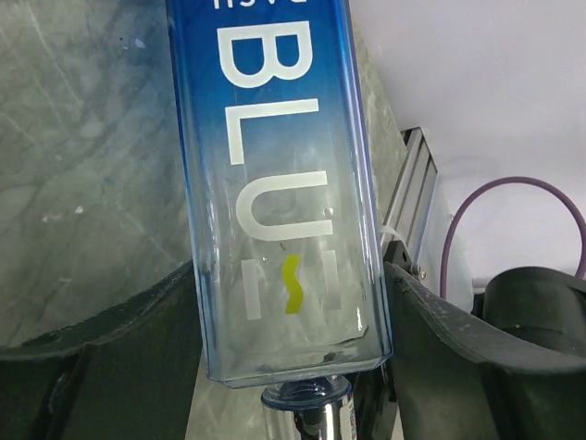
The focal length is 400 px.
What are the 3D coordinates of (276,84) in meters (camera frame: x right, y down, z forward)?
(-0.005, -0.041, 0.123)

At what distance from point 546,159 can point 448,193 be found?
124 millimetres

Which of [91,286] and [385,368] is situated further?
[385,368]

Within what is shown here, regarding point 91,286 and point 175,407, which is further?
point 91,286

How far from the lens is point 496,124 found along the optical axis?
0.451m

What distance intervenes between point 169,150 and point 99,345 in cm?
12.1

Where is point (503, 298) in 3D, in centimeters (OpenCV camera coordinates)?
(13.1, 4.9, 23.9)

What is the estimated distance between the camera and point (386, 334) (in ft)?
0.391

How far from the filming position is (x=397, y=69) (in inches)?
17.70

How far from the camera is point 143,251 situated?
162mm

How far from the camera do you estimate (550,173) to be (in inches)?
18.39

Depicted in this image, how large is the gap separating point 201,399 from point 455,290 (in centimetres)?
42.6

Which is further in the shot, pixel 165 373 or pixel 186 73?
pixel 186 73

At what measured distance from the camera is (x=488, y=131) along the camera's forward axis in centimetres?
46.0

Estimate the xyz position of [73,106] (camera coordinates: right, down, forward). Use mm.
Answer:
(-79, -41, 148)

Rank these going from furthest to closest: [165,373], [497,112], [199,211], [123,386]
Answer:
1. [497,112]
2. [199,211]
3. [165,373]
4. [123,386]

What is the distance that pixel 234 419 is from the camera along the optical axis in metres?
0.186

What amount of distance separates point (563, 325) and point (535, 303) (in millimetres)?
18

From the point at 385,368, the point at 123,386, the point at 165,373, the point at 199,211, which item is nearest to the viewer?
the point at 123,386

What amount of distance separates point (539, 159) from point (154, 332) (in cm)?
50.1

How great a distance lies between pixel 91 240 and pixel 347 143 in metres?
0.097

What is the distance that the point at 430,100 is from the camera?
1.512 feet

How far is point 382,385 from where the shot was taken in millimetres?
281
